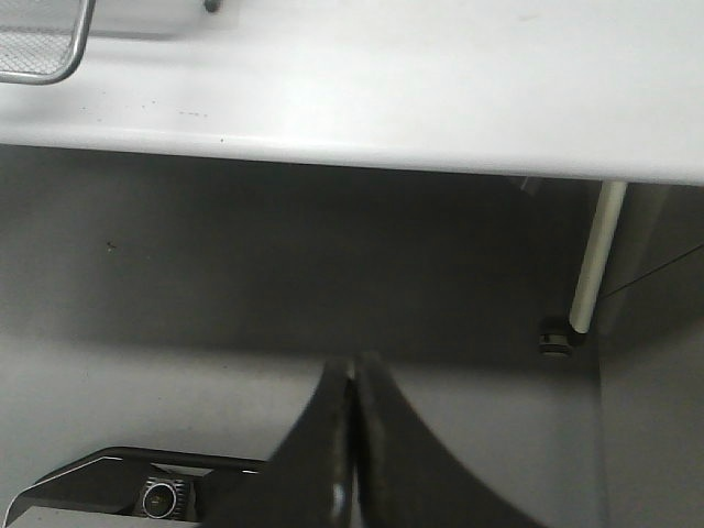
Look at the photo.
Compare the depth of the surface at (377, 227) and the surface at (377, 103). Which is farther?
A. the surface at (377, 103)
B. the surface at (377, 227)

B

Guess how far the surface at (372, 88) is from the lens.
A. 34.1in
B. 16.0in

B

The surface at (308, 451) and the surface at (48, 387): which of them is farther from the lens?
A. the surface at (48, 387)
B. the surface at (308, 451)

A

